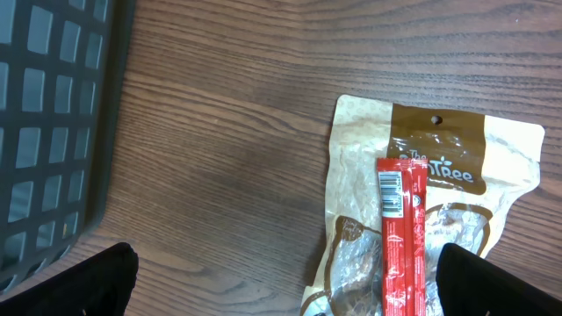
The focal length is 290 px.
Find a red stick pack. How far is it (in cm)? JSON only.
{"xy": [402, 172], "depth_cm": 20.3}
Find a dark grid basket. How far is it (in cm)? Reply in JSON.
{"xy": [61, 34], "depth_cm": 18.5}
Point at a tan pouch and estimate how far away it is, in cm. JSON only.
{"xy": [480, 148], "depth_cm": 21.1}
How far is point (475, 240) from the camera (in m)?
0.216
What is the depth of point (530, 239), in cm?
22.3
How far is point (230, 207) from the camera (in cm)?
26.4
